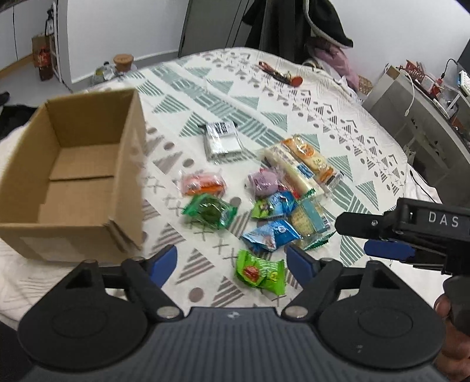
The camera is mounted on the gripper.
If the gripper picked up the bright green packet, would it bring it closer to the camera or farther from the camera to place it at the rack at (293, 26)?

farther

Does the silver pack measure more than 2.4 centimeters in width? (Y/N)

Y.

In the picture, would the jar be moved right or left to get to the bright green packet?

right

Is the jar to the right of the silver pack or to the left of it, in the image?

left

To place the empty cardboard box at (73, 176) at the bright green packet, which direction across the image would it travel, left or right?

right

From the camera's view, compared with the jar, is the rack at (293, 26) right or left?

right

Looking at the jar, would the empty cardboard box at (73, 176) have to come closer to the camera or go farther from it to end up there?

farther

